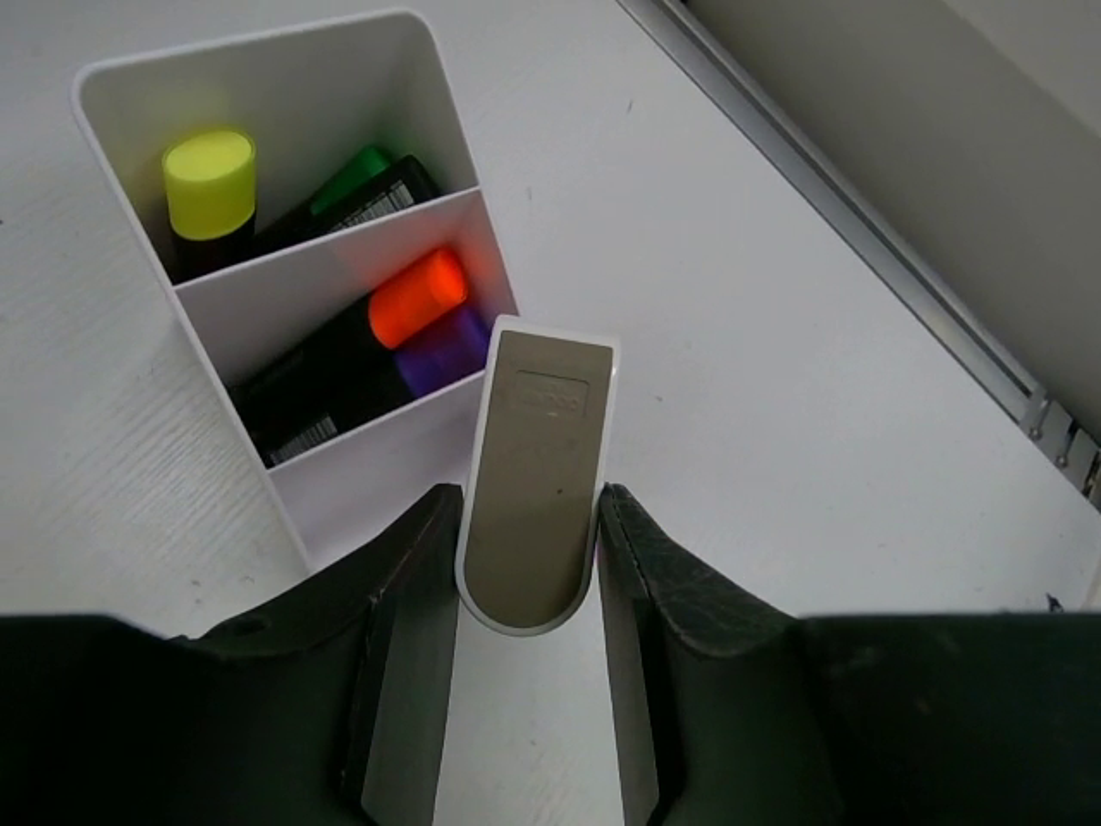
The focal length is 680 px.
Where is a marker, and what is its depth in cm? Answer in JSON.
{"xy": [209, 167], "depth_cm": 18.5}
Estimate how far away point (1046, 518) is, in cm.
43.6
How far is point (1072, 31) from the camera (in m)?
0.333
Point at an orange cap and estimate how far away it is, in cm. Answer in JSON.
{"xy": [430, 288], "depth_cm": 22.6}
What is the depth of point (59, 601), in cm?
24.0
